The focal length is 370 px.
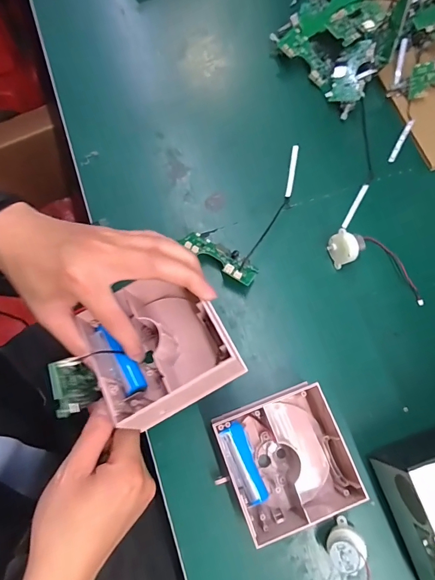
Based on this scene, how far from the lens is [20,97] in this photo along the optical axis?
1148 mm

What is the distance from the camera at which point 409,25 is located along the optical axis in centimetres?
46.9

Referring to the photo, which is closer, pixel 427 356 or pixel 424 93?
pixel 427 356

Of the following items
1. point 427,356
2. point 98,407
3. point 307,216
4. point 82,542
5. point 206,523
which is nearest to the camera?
point 82,542

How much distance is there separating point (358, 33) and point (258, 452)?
493 mm

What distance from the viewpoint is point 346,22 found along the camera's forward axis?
0.457 meters

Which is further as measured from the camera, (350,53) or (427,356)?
(350,53)

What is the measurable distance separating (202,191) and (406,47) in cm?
32.1

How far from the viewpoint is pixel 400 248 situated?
0.415m

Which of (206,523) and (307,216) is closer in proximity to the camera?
(206,523)

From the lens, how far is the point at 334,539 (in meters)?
0.316

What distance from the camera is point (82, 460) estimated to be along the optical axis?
0.915 feet

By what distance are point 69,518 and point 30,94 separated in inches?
49.51

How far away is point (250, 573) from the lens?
1.079 ft

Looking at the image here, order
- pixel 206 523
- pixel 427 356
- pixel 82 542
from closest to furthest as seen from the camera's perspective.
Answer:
pixel 82 542 → pixel 206 523 → pixel 427 356

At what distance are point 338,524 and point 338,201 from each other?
32.6 cm

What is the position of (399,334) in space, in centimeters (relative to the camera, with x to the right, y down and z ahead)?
(19.1, 4.7, 39.0)

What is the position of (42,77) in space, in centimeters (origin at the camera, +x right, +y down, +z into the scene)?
(-52.8, -64.3, 112.3)

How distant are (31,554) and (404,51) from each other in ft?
2.072

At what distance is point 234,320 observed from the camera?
0.394 metres

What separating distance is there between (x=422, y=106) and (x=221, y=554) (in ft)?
1.759

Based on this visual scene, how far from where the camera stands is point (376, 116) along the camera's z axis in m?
0.452

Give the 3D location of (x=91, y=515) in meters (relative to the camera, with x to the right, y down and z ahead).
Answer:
(-0.090, 0.160, 0.264)
